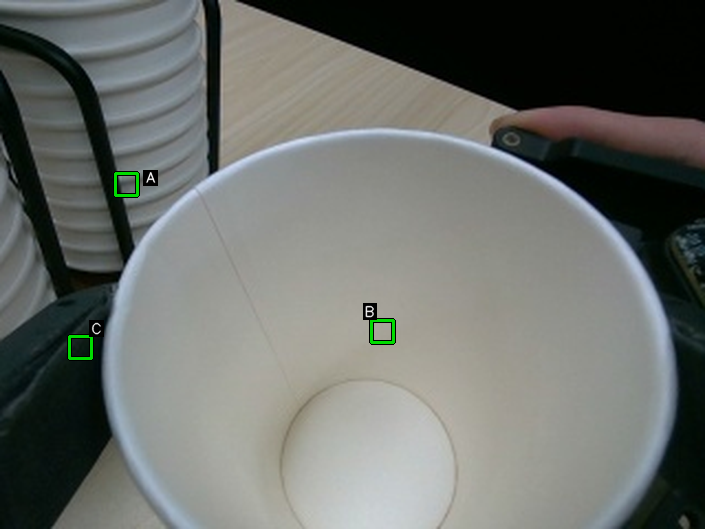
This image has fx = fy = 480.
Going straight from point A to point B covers 126mm.
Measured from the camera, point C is 64mm away.
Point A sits 184mm from the camera.
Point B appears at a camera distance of 121mm.
